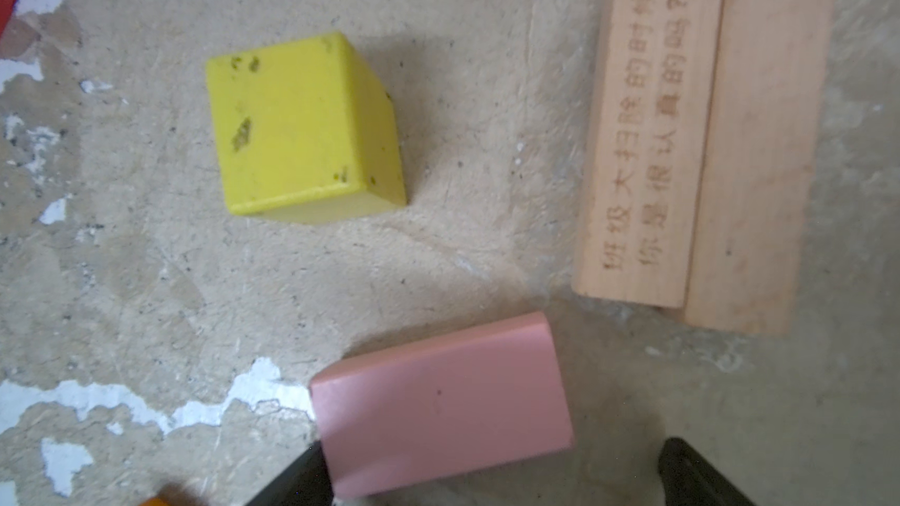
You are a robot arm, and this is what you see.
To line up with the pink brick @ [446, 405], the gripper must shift left.
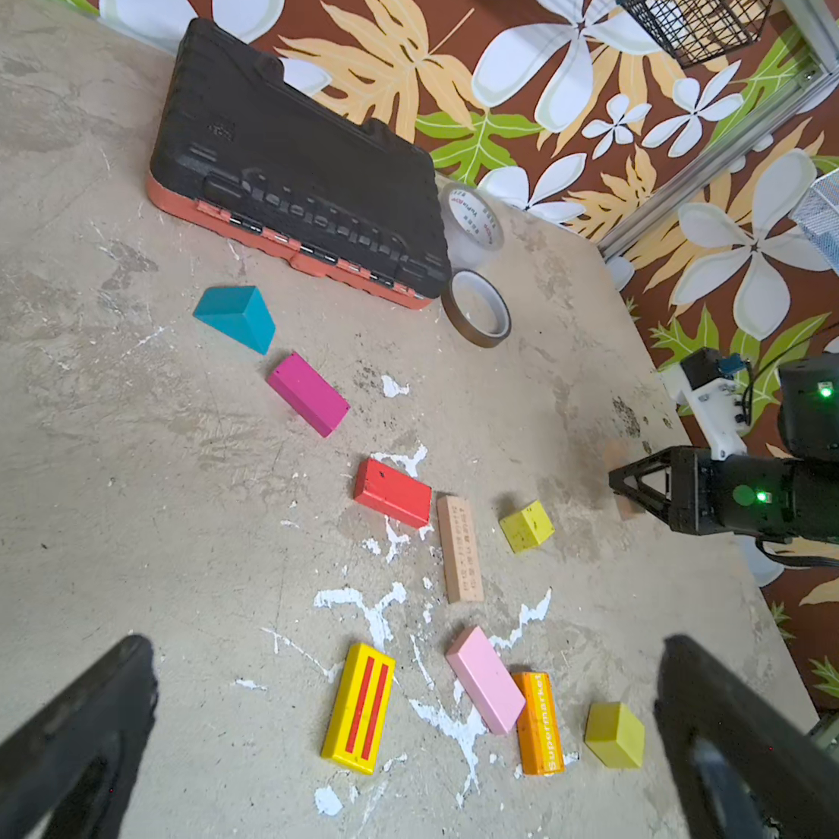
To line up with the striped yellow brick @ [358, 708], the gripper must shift left.
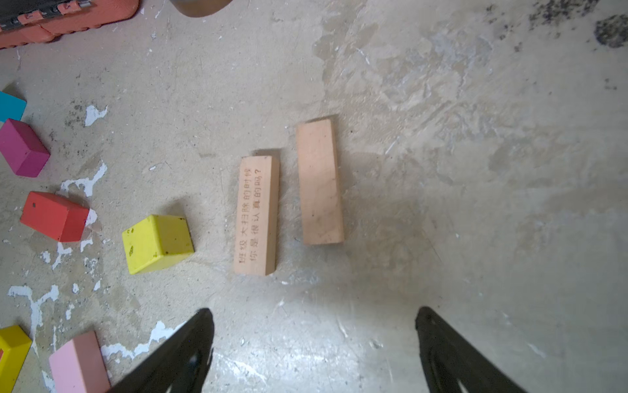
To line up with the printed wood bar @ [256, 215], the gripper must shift left.
